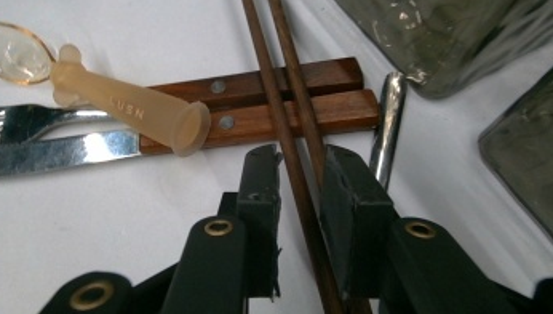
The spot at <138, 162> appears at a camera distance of 0.144 m.
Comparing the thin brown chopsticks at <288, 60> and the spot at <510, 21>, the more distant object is the thin brown chopsticks at <288, 60>.
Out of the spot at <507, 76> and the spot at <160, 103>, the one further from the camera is the spot at <507, 76>.
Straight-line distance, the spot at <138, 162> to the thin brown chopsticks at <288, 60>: 0.077 m.
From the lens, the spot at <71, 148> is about 0.143 m away.
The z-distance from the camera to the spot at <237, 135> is 0.138 m.
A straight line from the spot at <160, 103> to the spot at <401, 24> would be 0.099 m long.
